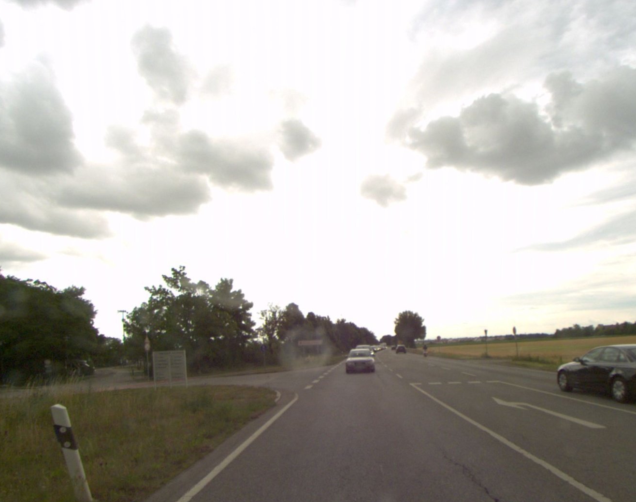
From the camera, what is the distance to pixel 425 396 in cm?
1323

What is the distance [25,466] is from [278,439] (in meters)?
3.98

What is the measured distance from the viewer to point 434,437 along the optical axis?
7.27m

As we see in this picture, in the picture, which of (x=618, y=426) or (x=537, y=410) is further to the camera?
(x=537, y=410)

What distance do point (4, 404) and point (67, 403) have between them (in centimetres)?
174

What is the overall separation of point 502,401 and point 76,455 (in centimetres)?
1031

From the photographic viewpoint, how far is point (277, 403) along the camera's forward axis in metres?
13.0

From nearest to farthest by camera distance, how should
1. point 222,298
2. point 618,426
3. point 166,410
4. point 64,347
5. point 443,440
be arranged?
point 443,440, point 618,426, point 166,410, point 222,298, point 64,347

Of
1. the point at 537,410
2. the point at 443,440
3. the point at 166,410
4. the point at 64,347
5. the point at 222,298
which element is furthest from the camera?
the point at 64,347

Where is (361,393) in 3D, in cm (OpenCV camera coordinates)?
(161, 509, 1524)

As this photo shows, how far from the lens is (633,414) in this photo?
8.73 meters

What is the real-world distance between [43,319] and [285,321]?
28.3 m

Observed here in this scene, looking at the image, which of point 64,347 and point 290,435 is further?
point 64,347

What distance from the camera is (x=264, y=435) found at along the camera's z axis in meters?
8.31

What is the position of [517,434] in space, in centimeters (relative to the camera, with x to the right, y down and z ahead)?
(365, 328, 729)

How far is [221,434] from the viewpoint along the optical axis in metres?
8.42

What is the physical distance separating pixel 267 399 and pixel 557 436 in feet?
28.9

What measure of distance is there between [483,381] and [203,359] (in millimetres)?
30544

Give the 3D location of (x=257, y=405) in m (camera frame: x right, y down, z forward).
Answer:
(-1.72, 4.40, 12.12)

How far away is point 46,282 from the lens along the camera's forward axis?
55043 mm

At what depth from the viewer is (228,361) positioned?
45257 millimetres

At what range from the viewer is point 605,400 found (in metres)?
10.8

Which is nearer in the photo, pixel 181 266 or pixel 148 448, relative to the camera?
pixel 148 448
